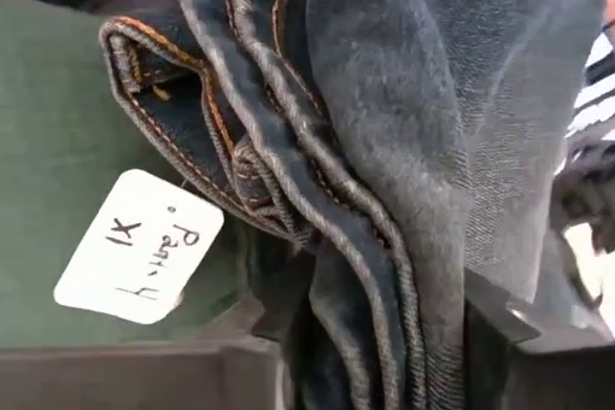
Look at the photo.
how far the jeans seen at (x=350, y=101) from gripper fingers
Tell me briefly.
The distance separating the jeans seen at (x=350, y=101) from the fingertips is 5 centimeters.

